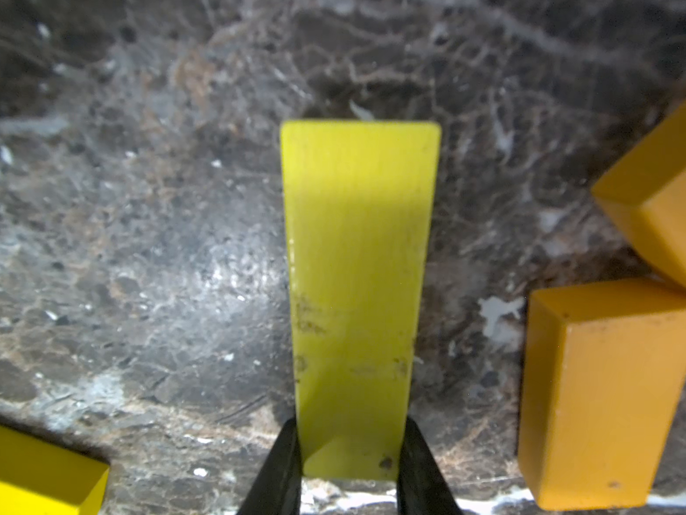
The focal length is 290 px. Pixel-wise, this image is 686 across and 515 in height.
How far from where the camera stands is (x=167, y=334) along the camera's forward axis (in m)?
0.087

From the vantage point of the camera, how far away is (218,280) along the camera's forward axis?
7.9cm

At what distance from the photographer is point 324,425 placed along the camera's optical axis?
7.7 centimetres

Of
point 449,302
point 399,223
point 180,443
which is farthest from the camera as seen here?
point 180,443

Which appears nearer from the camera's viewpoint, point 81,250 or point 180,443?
point 81,250

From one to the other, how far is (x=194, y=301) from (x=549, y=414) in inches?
3.84

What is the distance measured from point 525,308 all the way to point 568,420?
1.05 inches

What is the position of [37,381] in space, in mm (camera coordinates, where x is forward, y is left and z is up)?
(97, 100, -38)

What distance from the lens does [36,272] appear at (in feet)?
0.270

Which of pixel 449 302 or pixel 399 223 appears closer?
pixel 399 223

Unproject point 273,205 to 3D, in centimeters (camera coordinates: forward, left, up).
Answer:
(7.2, 1.7, 1.2)

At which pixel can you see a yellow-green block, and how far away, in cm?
(357, 267), 6.1 cm

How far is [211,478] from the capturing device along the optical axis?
10.9 cm

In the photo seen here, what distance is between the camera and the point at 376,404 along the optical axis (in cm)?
7.4

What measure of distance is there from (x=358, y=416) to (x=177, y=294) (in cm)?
5.8

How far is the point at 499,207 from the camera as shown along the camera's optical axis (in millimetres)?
69

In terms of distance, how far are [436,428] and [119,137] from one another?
116 mm

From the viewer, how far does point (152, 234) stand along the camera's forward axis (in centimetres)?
7.6
